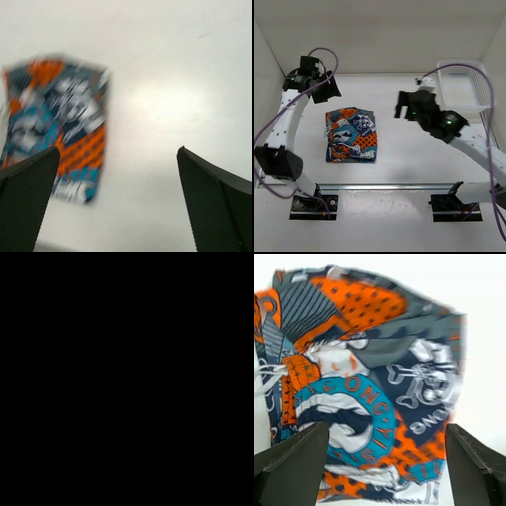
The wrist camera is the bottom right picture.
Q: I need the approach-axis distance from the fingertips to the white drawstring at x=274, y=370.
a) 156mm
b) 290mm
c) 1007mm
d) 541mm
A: a
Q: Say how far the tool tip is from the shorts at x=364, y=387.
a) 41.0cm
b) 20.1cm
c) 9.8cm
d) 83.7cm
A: b
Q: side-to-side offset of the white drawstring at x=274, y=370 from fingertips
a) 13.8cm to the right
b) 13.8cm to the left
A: b
